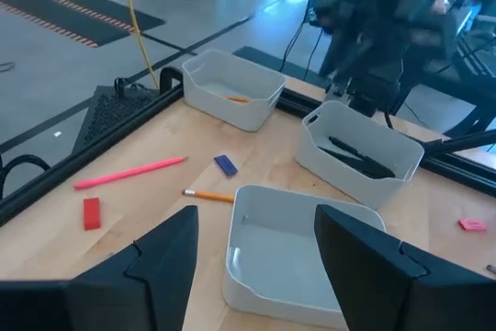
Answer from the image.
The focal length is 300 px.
Pulling the pink pencil at (88, 183) toward the side edge of the photo it's farthest from: right or left? -> Right
If this photo were flipped left to right, would the orange pencil at (201, 194) appear to the left or right of the pink pencil at (88, 183)? -> Left
